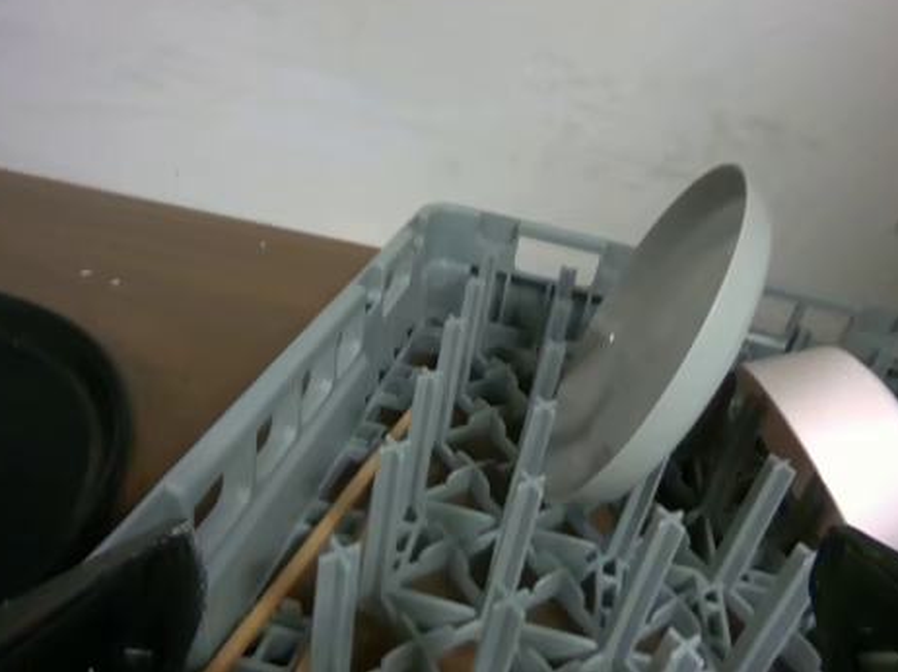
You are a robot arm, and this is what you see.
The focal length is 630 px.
Does the end effector have to travel left to line up with the round black tray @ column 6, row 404?
[A] No
[B] Yes
[B] Yes
How far forward, along the gripper's axis, is the round black tray from the tips of the jaws?
[A] 22 cm
[B] 74 cm
[C] 40 cm
[A] 22 cm
